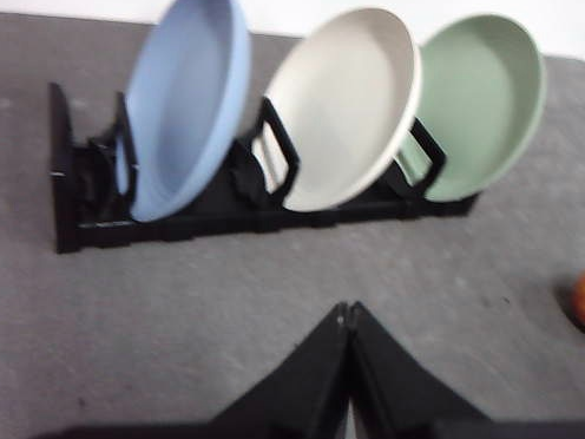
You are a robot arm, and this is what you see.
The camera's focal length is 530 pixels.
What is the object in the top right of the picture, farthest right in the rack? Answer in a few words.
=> A green plate
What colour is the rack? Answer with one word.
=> Black
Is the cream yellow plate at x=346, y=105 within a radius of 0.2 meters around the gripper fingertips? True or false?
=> false
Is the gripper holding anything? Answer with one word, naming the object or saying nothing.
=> Nothing
